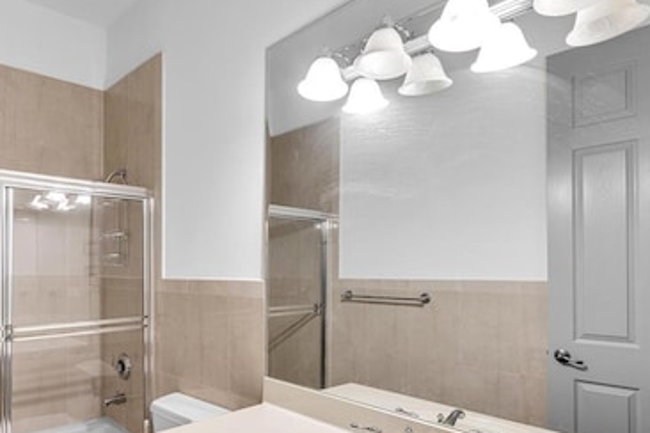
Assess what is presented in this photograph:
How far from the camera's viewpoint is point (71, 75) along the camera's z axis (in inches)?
102

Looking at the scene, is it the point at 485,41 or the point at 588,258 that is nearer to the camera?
the point at 588,258

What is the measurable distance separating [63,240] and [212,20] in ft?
4.25

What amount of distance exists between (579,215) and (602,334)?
0.80ft

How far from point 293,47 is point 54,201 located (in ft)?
4.64

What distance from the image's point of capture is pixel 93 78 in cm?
268

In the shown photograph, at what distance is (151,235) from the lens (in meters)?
2.21

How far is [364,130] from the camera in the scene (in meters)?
1.40

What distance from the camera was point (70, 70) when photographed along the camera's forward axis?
2.58 metres

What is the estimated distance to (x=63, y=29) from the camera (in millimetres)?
2564

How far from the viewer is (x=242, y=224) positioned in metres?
1.74

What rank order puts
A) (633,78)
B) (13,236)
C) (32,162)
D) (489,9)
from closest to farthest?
(633,78), (489,9), (13,236), (32,162)

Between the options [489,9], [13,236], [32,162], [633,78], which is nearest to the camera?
[633,78]

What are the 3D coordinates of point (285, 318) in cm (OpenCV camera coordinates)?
(-15, 36, 153)

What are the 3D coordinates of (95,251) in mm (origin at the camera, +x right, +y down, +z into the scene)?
(-1250, 188, 2236)

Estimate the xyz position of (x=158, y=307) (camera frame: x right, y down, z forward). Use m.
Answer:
(-0.86, 0.47, 2.13)

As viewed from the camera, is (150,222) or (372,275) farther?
(150,222)

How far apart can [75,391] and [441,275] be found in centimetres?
204

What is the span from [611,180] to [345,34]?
863 mm

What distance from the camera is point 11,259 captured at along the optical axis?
1.88 m

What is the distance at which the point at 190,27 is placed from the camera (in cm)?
208

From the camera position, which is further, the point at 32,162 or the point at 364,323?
the point at 32,162

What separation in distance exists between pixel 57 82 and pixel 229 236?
1656 millimetres
